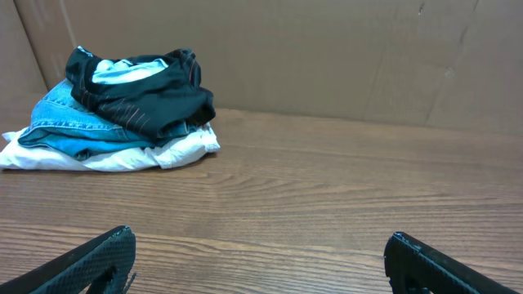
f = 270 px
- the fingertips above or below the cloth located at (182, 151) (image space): below
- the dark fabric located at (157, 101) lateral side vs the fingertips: left
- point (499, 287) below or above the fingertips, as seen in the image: below
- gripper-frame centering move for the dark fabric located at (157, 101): left by 15.2 centimetres; down by 3.6 centimetres
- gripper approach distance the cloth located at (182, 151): 27.8 centimetres
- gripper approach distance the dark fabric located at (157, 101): 30.0 centimetres
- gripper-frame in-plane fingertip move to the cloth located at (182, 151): left by 11.8 centimetres; down by 10.5 centimetres
